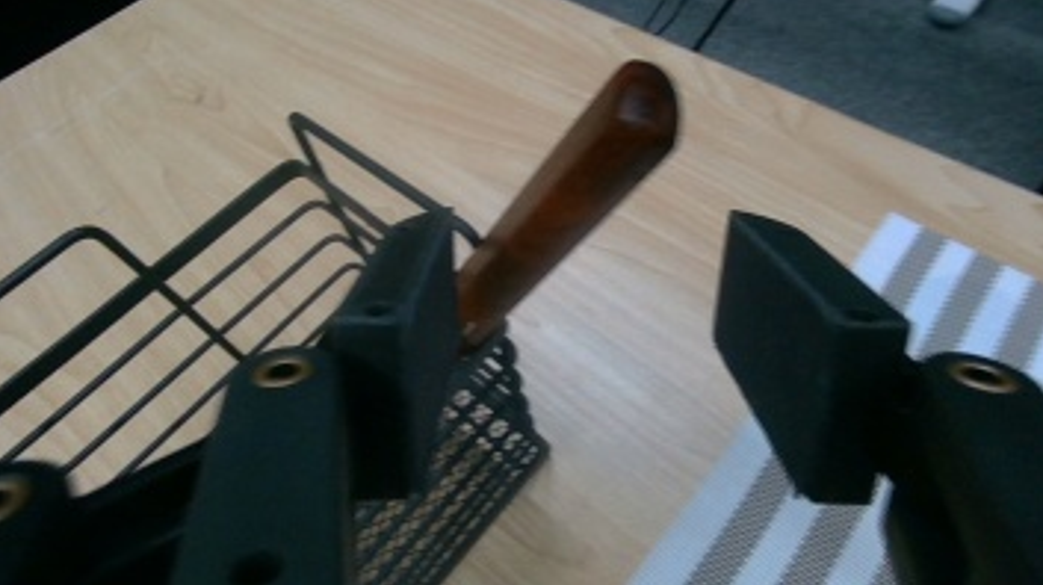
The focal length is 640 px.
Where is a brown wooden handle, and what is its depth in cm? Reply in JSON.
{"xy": [571, 193], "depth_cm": 9.5}
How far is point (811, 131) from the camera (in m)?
0.328
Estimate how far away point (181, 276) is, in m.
0.317
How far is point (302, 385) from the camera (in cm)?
6.5
